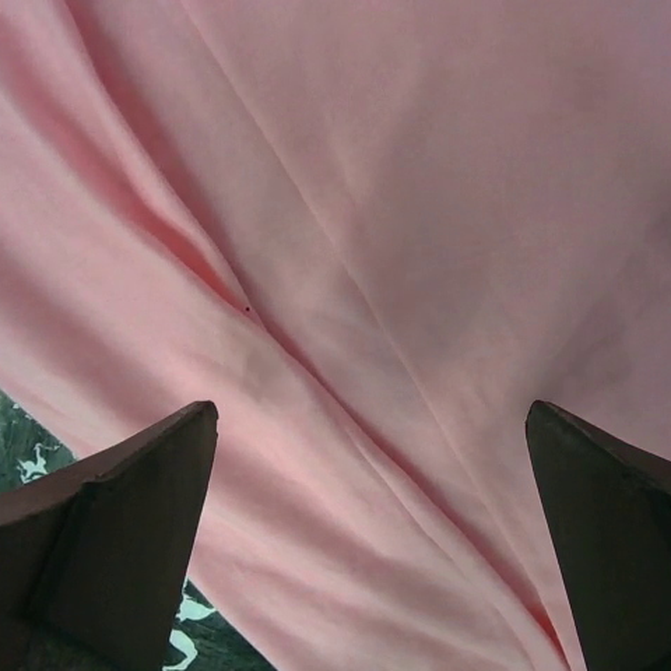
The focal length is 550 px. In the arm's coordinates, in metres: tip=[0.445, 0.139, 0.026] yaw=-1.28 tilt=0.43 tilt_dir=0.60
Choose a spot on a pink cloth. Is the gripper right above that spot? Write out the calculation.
Pink cloth: pixel (368, 224)
Going straight down, the gripper lands at: (376, 385)
Offset right in the picture ~ -0.001 m
Offset up in the picture ~ 0.048 m
Picture right, in the arm's axes = (cos(yaw), sin(yaw)) = (cos(-1.28), sin(-1.28)) = (0.287, -0.958)
Picture up, in the arm's axes = (-sin(yaw), cos(yaw)) = (0.958, 0.287)
Move = offset right * picture right + offset up * picture up = -0.001 * (0.287, -0.958) + 0.048 * (0.958, 0.287) = (0.046, 0.015) m
Goal = tip + move = (0.445, 0.139) + (0.046, 0.015) = (0.491, 0.154) m
Length of the move = sqrt(0.046**2 + 0.015**2) = 0.048 m
Lined up (within 0.02 m)? 0.048 >= 0.02, so no
